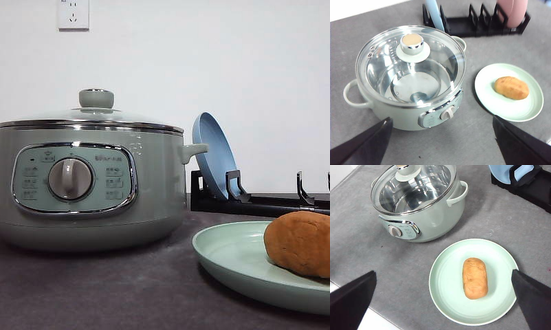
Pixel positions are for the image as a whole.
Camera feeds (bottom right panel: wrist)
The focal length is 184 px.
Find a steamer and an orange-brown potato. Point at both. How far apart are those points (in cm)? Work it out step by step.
Steamer: at (418, 195), depth ≈ 59.6 cm
Orange-brown potato: at (475, 278), depth ≈ 37.5 cm
Difference in the image plane ≈ 25.7 cm
Depth difference = 59.6 - 37.5 = 22.1 cm
Total distance = sqrt(difference in the image plane^2 + depth difference^2) = sqrt(25.7^2 + 22.1^2) = 33.9 cm
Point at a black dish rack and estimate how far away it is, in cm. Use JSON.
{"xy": [538, 183], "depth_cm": 53.8}
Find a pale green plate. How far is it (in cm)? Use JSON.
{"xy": [446, 286], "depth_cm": 42.9}
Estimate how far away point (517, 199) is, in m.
0.537
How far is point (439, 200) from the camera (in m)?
0.426
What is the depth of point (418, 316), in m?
0.413
